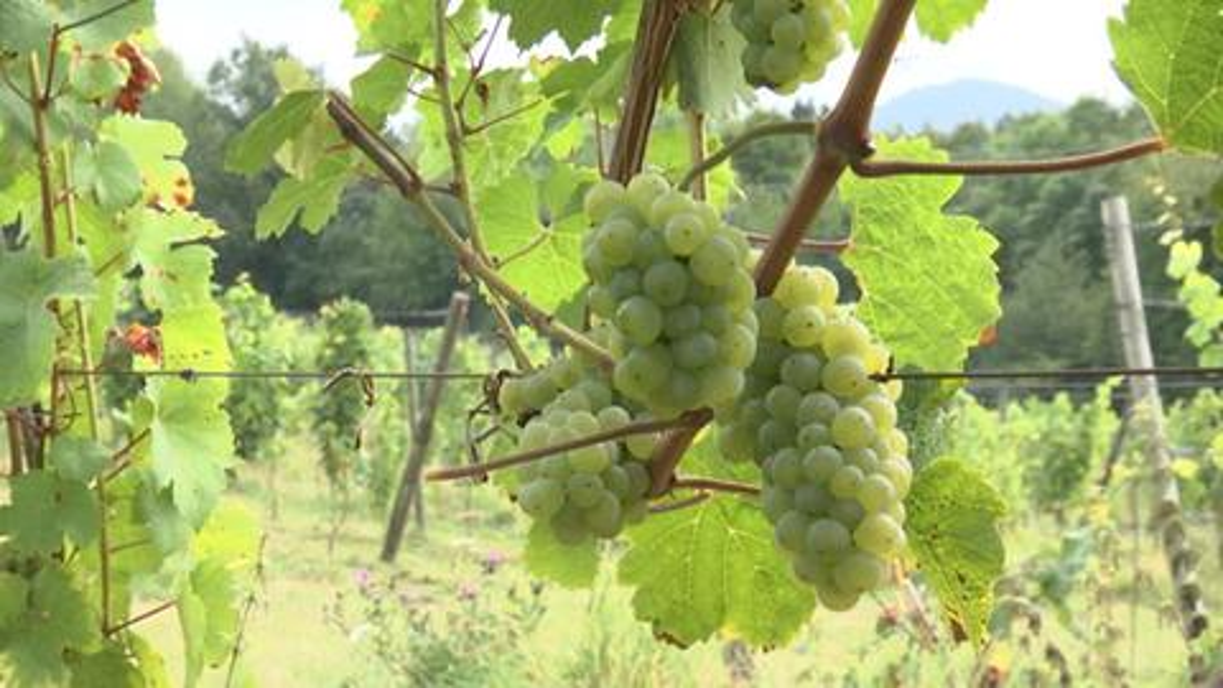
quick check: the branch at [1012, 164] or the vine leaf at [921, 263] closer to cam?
The branch.
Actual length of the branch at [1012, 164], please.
12.5 cm.
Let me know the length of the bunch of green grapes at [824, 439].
14.2 cm.
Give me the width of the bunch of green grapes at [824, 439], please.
7.1 cm.
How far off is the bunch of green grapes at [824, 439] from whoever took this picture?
101.8 cm.
